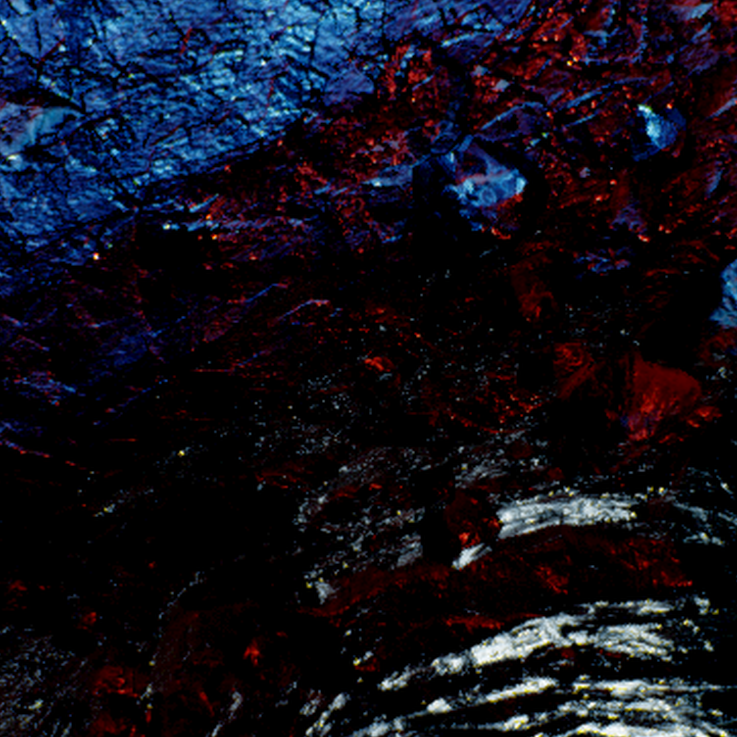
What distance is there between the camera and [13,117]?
1.15 m

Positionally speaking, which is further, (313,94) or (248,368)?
(248,368)

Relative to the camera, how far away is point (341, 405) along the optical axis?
1.45 metres

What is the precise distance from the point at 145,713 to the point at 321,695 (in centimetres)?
80

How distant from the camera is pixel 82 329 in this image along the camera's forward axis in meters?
1.23

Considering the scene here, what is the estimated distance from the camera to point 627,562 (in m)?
2.48

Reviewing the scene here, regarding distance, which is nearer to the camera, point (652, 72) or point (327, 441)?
point (652, 72)

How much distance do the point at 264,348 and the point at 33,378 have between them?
0.42 meters

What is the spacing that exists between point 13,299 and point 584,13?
105cm

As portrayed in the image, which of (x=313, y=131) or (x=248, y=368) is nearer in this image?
(x=313, y=131)

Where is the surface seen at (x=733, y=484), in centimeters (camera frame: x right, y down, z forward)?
(126, 40, 212)

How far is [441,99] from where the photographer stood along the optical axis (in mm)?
1037

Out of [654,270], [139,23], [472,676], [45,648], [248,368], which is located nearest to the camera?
[139,23]

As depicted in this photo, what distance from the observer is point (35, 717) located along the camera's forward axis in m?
2.26

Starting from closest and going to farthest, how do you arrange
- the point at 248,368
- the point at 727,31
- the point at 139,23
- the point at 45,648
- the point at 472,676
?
the point at 727,31 → the point at 139,23 → the point at 248,368 → the point at 45,648 → the point at 472,676

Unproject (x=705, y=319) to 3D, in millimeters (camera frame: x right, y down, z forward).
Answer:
(643, -93, 1180)

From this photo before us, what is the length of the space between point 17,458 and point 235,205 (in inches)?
26.5

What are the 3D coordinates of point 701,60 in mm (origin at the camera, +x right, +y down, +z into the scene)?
(535, -491, 996)

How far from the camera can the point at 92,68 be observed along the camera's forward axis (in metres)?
1.11

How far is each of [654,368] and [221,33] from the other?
1049 mm

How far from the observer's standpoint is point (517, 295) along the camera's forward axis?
1190 mm

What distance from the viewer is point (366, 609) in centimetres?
263

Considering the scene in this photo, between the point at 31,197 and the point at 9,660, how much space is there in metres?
1.57
